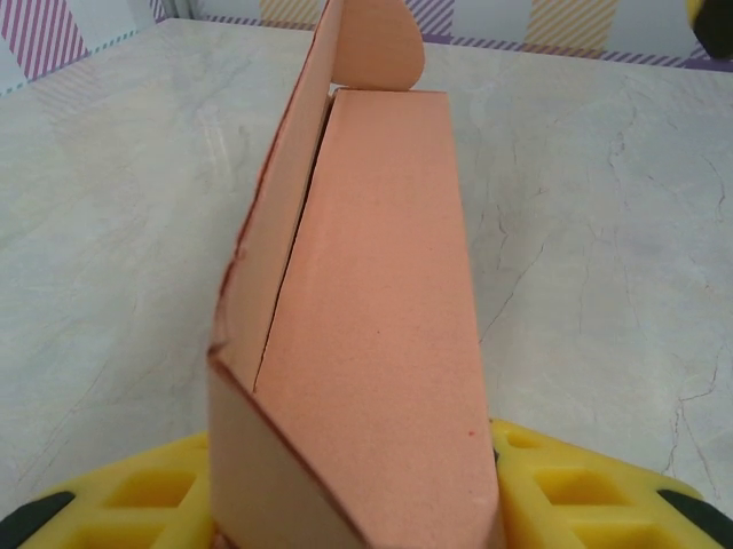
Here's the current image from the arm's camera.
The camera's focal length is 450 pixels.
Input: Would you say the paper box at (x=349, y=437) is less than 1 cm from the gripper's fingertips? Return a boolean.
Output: false
